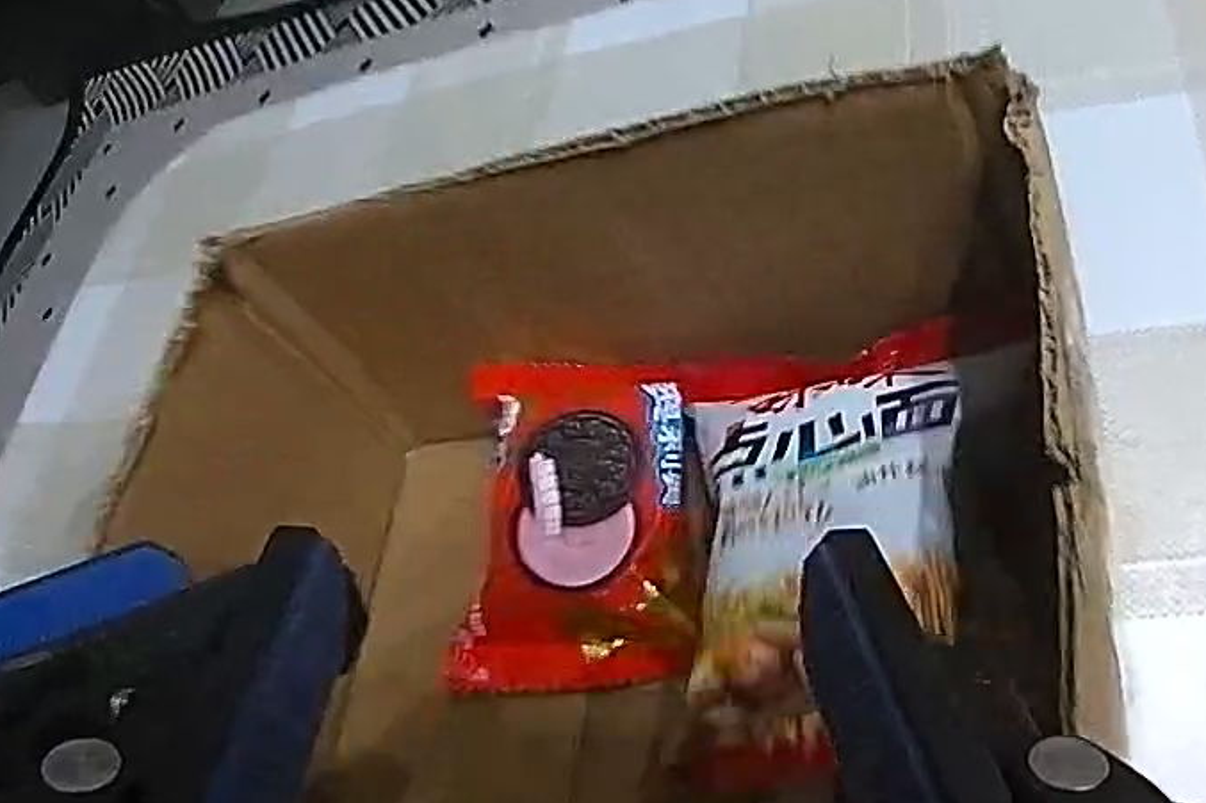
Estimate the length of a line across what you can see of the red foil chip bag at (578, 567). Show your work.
Real size ≈ 7.9 cm
Edges: (567, 691), (597, 366)
Size in pixels = √((597 - 567)² + (691 - 366)²) = 326 px
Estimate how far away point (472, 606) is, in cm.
27.4
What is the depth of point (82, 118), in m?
1.95
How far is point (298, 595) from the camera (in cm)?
10.0
